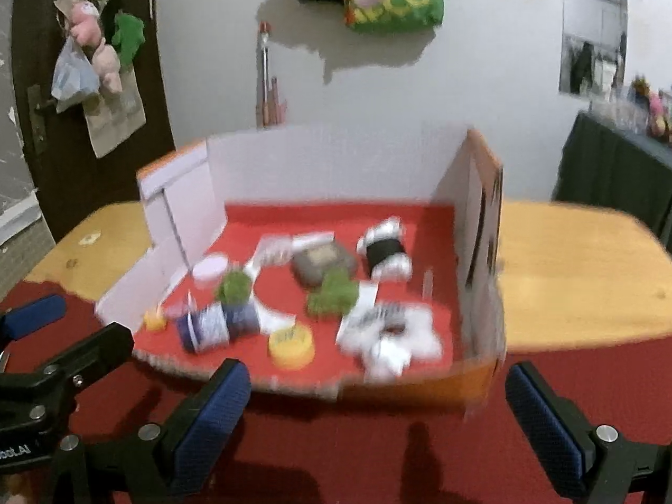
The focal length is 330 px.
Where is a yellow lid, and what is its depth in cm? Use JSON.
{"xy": [291, 345], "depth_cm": 18.2}
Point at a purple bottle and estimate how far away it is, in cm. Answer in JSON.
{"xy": [218, 324], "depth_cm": 18.3}
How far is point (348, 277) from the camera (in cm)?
23.4
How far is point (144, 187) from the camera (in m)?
0.22
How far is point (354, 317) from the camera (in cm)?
20.4
